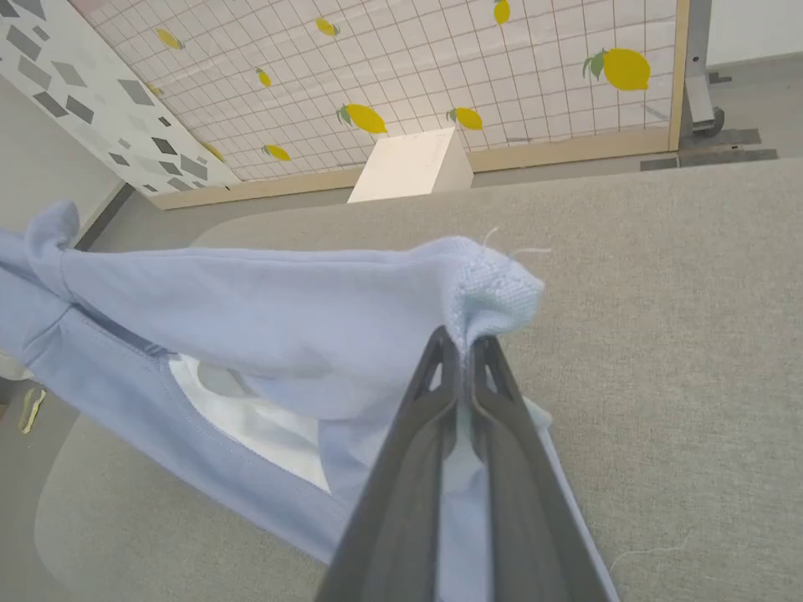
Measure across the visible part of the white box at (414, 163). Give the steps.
Real size ≈ 23.8 cm
Endpoints: (362, 170), (467, 157)
Size in the image = √((467 - 362)² + (170 - 157)²) = 106 px
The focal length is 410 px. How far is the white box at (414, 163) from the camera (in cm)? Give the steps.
Depth = focal length × real size / size in the image = 410 × 23.8 / 106 = 92.1 cm
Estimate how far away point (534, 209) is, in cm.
41.0
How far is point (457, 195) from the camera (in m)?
0.466
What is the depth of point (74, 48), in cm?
94.4
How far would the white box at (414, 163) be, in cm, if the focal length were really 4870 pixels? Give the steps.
Depth = focal length × real size / size in the image = 4870 × 23.8 / 106 = 1093.5 cm
